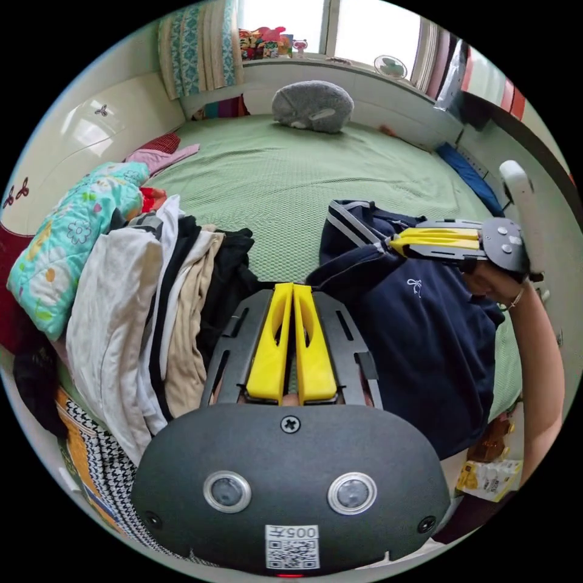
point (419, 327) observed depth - 32 cm.
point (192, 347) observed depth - 22 cm.
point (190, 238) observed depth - 26 cm.
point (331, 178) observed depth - 51 cm.
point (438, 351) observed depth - 30 cm.
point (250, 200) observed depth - 45 cm.
